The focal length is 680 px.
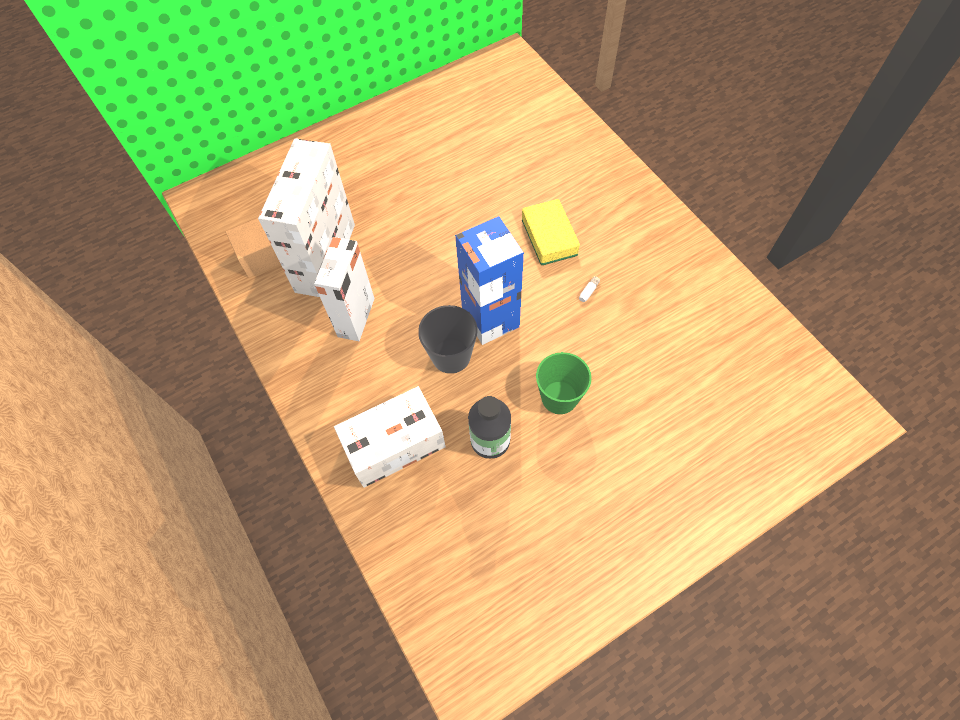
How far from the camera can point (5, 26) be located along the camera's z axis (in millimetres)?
2806

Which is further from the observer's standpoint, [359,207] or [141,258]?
[141,258]

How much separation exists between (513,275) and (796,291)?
1523 mm

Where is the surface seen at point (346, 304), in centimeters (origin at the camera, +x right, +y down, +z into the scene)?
(-19.7, -8.2, 100.0)

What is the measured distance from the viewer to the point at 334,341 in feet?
3.604

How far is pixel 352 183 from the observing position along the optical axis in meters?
1.246

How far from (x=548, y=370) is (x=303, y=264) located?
1.351 ft

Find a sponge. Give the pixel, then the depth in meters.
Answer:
(550,232), 1.145 meters

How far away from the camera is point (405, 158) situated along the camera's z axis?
50.02 inches

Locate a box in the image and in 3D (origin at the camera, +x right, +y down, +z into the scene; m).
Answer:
[345, 288], at (-0.195, -0.103, 0.983)

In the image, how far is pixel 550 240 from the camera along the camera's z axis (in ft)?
3.733

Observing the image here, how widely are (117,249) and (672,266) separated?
75.77 inches

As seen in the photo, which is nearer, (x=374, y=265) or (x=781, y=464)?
(x=781, y=464)

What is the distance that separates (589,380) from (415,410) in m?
0.252

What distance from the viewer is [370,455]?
93.7cm

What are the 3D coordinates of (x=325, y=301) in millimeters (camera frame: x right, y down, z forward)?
(-228, -86, 1000)

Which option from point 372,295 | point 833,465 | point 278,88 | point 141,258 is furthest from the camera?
point 141,258

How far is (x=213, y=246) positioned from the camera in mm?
1190

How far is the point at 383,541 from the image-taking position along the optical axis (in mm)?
953
